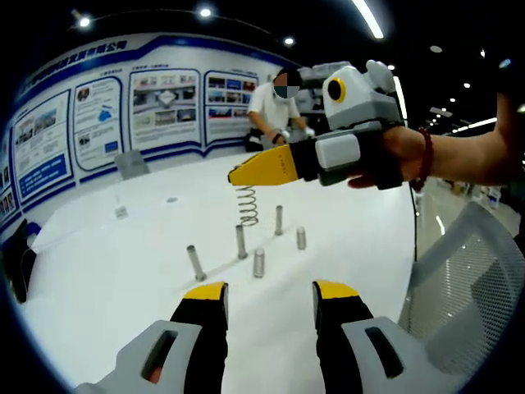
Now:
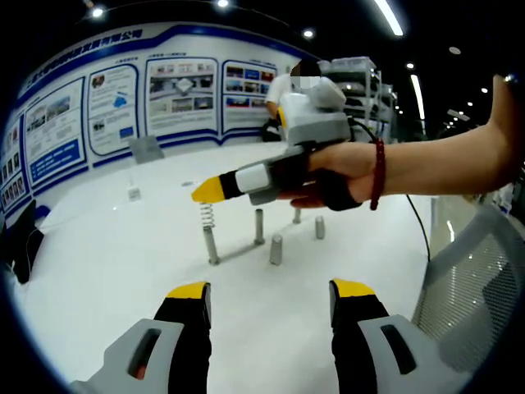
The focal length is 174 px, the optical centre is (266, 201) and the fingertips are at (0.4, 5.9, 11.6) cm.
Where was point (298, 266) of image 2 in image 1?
[281, 276]
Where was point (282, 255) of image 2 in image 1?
[265, 267]
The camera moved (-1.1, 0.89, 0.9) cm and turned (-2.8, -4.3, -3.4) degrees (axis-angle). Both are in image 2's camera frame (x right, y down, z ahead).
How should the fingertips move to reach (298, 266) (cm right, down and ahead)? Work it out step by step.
Same point in image 1: (281, 276)
Lens distortion: small
Corrected for the turn = (281, 276) rotated by (2.8, 4.3, 3.4) degrees = (290, 268)
Parallax in x = 290 - 298 = -8 px, too small to triangulate
Depth ≈ 22.5 cm
Right of the camera ≈ 4.4 cm
Down from the camera ≈ 9.0 cm
From the fingertips = (right, down, depth) - fingertips = (4.4, 9.0, 22.5) - (0.4, 5.9, 11.6) = (4.0, 3.1, 10.9) cm
Between the fingers? no
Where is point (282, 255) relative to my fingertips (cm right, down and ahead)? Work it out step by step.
Same point in image 1: (265, 267)
Lens distortion: small
Corrected for the turn = (265, 267) rotated by (2.8, 4.3, 3.4) degrees = (274, 258)
Parallax in x = 274 - 282 = -8 px, too small to triangulate
Depth ≈ 24.5 cm
Right of the camera ≈ 2.3 cm
Down from the camera ≈ 8.0 cm
From the fingertips = (right, down, depth) - fingertips = (2.3, 8.0, 24.5) - (0.4, 5.9, 11.6) = (1.9, 2.1, 12.9) cm
Between the fingers? no
